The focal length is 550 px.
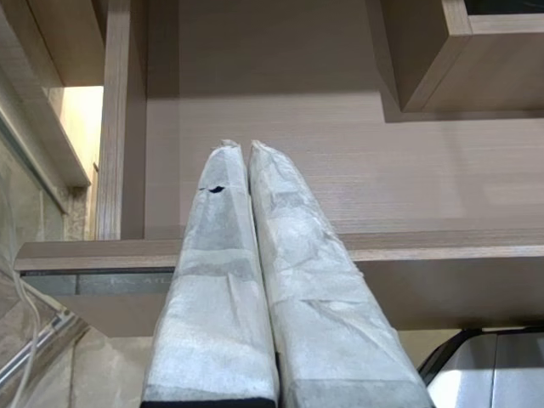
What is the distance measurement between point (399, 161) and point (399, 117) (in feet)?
0.15

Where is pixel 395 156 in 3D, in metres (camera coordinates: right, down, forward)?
(0.105, -0.042, 0.502)

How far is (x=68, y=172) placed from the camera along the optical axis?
613mm

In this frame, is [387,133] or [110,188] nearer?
[110,188]

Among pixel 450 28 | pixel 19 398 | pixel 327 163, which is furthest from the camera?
pixel 19 398

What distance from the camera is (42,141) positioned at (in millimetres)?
541

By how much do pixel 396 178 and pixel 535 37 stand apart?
5.89 inches

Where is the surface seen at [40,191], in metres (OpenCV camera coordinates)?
(-0.249, -0.012, 0.550)

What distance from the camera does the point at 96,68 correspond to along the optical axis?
1.726ft

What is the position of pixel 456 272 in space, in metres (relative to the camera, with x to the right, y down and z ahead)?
(0.094, 0.036, 0.302)

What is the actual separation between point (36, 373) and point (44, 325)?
5.5cm

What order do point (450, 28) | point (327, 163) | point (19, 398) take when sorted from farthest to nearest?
1. point (19, 398)
2. point (327, 163)
3. point (450, 28)

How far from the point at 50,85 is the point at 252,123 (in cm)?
19.8

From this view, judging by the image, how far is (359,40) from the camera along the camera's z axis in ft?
1.78

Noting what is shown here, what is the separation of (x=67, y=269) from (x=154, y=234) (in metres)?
0.20

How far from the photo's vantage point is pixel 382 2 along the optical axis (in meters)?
0.55

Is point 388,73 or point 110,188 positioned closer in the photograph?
point 110,188

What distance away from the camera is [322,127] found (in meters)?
0.51

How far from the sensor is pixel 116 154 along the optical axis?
0.36 m

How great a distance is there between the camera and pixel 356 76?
52.9 centimetres

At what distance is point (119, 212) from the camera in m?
0.34

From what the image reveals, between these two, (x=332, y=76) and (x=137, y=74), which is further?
(x=332, y=76)

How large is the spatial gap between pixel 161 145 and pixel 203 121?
1.78 inches
